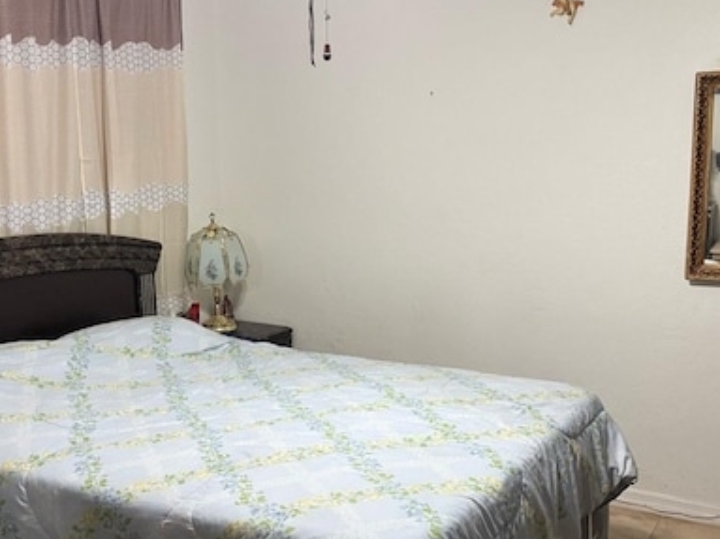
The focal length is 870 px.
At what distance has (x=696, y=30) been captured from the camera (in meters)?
3.29

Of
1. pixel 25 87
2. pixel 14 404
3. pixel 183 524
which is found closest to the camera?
pixel 183 524

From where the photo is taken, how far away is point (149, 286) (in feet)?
12.3

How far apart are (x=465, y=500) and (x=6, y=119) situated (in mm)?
2238

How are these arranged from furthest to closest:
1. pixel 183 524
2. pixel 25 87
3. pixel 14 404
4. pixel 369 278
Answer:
pixel 369 278 → pixel 25 87 → pixel 14 404 → pixel 183 524

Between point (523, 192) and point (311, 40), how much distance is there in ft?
3.84

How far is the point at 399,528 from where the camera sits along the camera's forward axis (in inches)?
71.5

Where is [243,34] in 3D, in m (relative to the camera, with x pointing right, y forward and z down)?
(-0.56, 4.18, -1.13)

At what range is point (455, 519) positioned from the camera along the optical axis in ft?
6.24

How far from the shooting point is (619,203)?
3485 millimetres

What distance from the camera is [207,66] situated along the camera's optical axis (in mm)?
4205

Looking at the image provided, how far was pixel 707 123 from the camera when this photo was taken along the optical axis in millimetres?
3297

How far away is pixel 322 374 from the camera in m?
3.02

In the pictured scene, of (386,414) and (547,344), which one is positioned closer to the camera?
(386,414)

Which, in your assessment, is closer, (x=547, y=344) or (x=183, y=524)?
(x=183, y=524)

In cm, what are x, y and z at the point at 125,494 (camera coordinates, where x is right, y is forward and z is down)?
(-55, 200, 53)

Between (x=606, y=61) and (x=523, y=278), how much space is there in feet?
2.99

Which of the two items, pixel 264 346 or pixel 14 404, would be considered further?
pixel 264 346

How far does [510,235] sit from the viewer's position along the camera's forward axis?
145 inches

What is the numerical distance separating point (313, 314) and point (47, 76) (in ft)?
5.41

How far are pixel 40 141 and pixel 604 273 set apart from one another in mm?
2276

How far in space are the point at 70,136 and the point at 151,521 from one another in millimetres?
1966

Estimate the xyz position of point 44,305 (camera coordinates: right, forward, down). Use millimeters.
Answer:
(-1221, 3268, 137)
